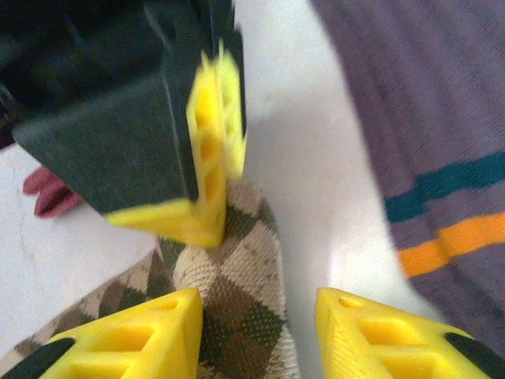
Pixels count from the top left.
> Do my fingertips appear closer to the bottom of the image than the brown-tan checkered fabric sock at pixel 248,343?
no
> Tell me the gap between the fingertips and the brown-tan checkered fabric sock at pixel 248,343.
roughly 1.4 centimeters
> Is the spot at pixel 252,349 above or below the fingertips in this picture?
below
